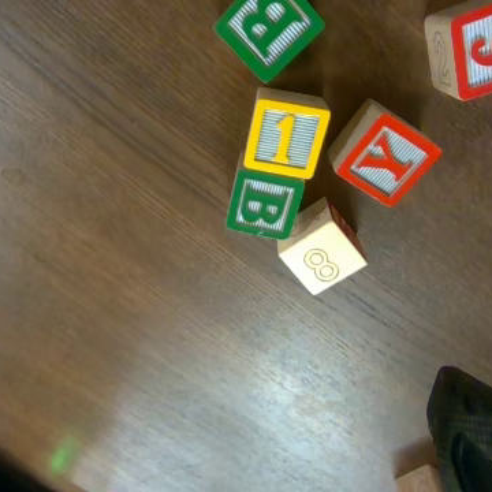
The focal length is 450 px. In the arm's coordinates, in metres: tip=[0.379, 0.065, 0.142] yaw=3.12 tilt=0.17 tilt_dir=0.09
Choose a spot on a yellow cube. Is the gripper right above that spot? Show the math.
Yellow cube: at (290, 115)
Where the gripper would land: (226, 200)
Gap right in the image: about 0.024 m
Gap up in the image: about 0.040 m
Image right, in the arm's axes = (cos(yaw), sin(yaw)) = (cos(3.12), sin(3.12)) = (-1.000, 0.022)
Image up, in the arm's axes = (-sin(yaw), cos(yaw)) = (-0.022, -1.000)
Move = gap right * image right + gap up * image up = 0.024 * (-1.000, 0.022) + 0.040 * (-0.022, -1.000) = (-0.025, -0.039) m
Goal = tip + move = (0.379, 0.065) + (-0.025, -0.039) = (0.354, 0.026) m
Length of the move = sqrt((-0.025)^2 + (-0.039)^2) = 0.046 m
Lined up (within 0.02 m)? 0.046 >= 0.02, so no
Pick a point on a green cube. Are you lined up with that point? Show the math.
Green cube: at (267, 193)
Where the gripper would land: (226, 200)
Gap right in the image: about 0.018 m
Gap up in the image: about 0.005 m
Image right, in the arm's axes = (cos(yaw), sin(yaw)) = (cos(3.12), sin(3.12)) = (-1.000, 0.022)
Image up, in the arm's axes = (-sin(yaw), cos(yaw)) = (-0.022, -1.000)
Move = gap right * image right + gap up * image up = 0.018 * (-1.000, 0.022) + 0.005 * (-0.022, -1.000) = (-0.018, -0.005) m
Goal = tip + move = (0.379, 0.065) + (-0.018, -0.005) = (0.361, 0.060) m
Length of the move = sqrt((-0.018)^2 + (-0.005)^2) = 0.019 m
Lined up (within 0.02 m)? 0.019 < 0.02, so yes
